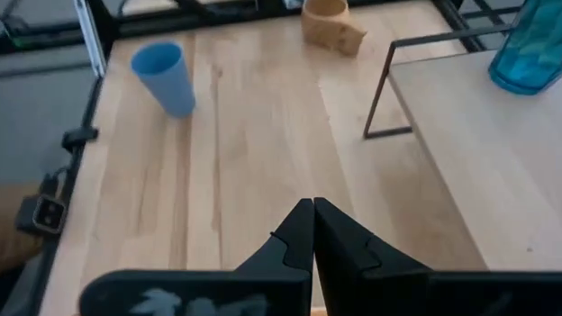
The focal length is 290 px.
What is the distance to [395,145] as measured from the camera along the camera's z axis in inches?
18.04

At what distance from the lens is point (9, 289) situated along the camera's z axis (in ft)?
2.406

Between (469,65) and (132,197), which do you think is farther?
(132,197)

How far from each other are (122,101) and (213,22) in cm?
26.3

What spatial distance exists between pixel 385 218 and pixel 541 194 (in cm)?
17.9

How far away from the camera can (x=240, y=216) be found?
414mm

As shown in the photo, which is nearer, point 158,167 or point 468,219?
point 468,219

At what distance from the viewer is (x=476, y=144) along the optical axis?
28.0cm

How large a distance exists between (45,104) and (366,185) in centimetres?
208.8

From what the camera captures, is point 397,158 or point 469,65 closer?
point 469,65

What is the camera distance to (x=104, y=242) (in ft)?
1.336

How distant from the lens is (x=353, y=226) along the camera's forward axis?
0.079 m

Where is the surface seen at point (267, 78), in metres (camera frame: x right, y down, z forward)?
(-0.027, -0.151, 0.556)

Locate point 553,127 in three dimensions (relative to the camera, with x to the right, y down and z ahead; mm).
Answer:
(271, -30, 284)

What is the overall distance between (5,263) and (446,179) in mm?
906

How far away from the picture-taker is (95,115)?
0.536 m

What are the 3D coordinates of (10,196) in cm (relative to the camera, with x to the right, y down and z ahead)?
(-61.0, 8.7, 65.3)

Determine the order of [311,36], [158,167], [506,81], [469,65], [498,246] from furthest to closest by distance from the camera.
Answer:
[311,36], [158,167], [469,65], [506,81], [498,246]

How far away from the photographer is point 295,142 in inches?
18.66

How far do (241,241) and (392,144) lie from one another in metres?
0.274

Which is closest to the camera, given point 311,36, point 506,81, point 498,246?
point 498,246

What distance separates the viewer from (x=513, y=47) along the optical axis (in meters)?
0.291

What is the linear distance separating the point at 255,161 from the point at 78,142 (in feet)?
1.028
